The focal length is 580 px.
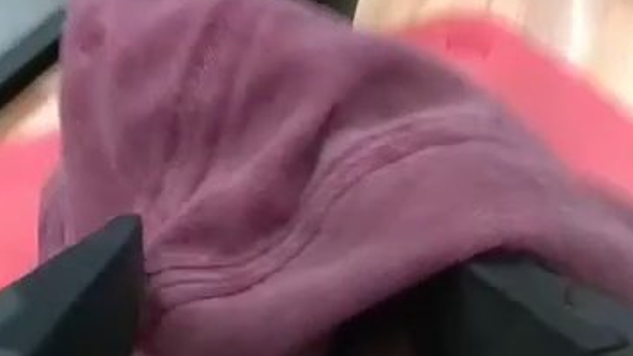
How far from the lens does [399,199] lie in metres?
0.092

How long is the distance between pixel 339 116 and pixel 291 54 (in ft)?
0.052

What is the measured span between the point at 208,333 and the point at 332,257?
2.3 centimetres

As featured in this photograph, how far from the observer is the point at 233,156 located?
0.106m

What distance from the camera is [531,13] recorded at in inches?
15.37

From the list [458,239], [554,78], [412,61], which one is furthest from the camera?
[554,78]

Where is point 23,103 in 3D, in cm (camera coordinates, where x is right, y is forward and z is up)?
(-17.0, 31.0, 4.3)

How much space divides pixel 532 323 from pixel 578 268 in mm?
19

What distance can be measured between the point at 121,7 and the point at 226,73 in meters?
0.036

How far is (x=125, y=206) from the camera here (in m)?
0.111

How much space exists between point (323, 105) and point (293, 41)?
16 mm

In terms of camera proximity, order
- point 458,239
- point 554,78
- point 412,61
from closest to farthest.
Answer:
point 458,239 → point 412,61 → point 554,78

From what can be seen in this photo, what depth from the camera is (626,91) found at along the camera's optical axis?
33.9cm

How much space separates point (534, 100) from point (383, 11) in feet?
0.531

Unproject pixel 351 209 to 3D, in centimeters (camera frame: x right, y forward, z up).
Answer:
(0.5, 9.4, -0.5)

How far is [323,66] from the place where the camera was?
4.16 inches

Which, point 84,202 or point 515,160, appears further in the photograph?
point 84,202

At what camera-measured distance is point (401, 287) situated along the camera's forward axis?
0.092 metres

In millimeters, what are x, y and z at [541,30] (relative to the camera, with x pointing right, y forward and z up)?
(138, 378, 92)

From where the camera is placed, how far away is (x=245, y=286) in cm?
9.5

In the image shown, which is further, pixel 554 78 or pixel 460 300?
pixel 554 78

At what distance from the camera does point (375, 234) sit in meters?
0.092
